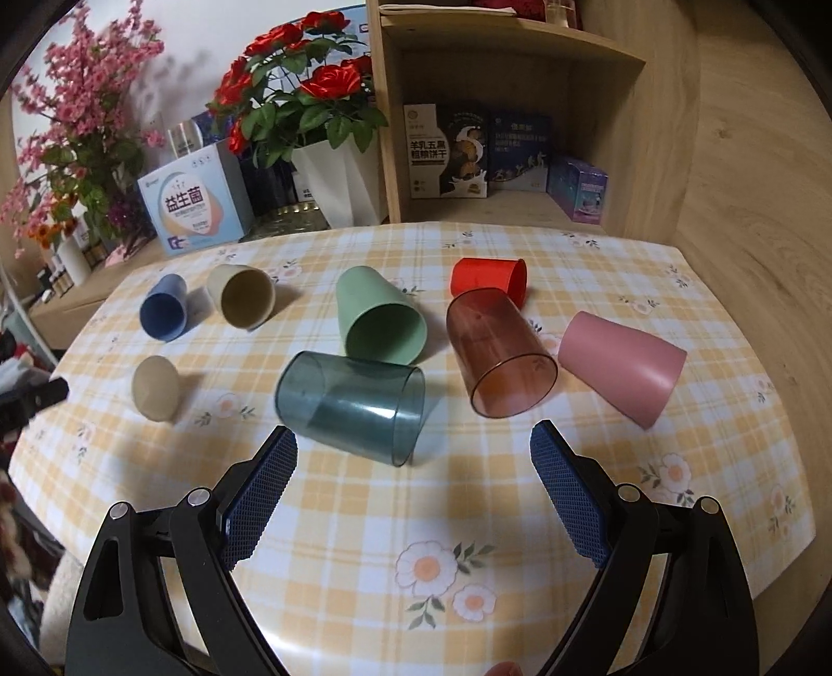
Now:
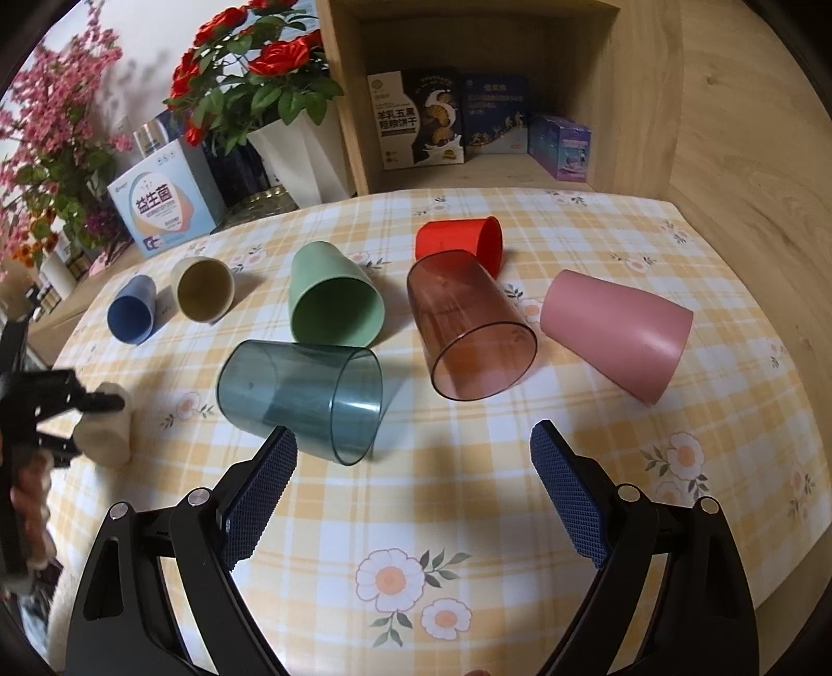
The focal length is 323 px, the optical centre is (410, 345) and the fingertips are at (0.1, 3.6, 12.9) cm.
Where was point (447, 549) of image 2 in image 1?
[477, 542]
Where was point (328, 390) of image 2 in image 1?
[374, 402]
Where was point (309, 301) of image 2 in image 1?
[362, 322]
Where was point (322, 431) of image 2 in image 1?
[367, 437]
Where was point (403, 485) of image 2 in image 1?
[439, 487]
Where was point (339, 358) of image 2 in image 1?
[385, 373]
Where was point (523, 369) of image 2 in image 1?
[542, 394]
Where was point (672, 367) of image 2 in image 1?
[666, 397]
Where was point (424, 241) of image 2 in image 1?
[460, 275]
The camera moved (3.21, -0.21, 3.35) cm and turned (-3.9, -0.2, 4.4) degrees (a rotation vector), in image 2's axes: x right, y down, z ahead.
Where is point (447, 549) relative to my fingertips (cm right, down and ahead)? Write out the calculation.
In image 1: (477, 542)
Lens distortion: too large to triangulate
Depth by eye ≈ 15.1 cm
Right of the camera ≈ 2.0 cm
Down from the camera ≈ 11.2 cm
From the fingertips = (right, down, depth) - fingertips = (2.0, 11.2, 15.1) - (0.1, 3.6, 12.9) = (1.9, 7.6, 2.2) cm
Is that point where the fingertips would close? no
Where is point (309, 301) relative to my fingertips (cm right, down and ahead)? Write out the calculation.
In image 1: (362, 322)
Lens distortion: too large to triangulate
Depth by eye ≈ 25.7 cm
Right of the camera ≈ -8.5 cm
Down from the camera ≈ -3.7 cm
From the fingertips = (right, down, depth) - fingertips = (-8.5, -3.7, 25.7) - (0.1, 3.6, 12.9) = (-8.6, -7.3, 12.8) cm
Is that point where the fingertips would close? no
